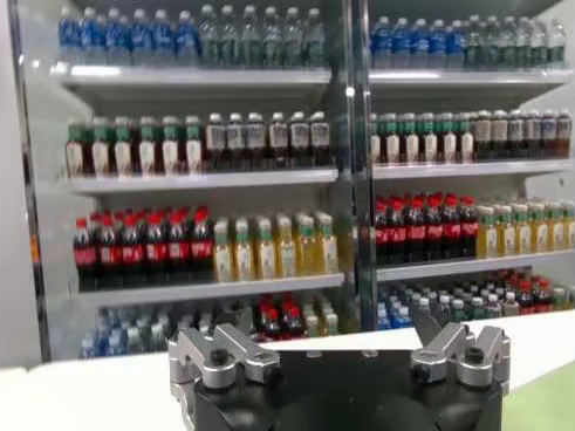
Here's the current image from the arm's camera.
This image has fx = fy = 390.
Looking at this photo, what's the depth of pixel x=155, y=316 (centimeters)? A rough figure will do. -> About 143 cm.
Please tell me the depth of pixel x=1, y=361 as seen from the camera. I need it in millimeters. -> About 1852 mm.
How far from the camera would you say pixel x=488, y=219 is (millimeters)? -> About 1412 mm.
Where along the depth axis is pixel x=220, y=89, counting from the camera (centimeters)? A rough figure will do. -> About 137 cm.
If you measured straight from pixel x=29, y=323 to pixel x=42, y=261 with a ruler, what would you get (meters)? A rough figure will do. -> About 0.91 m.
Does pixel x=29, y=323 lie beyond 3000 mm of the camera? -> No.
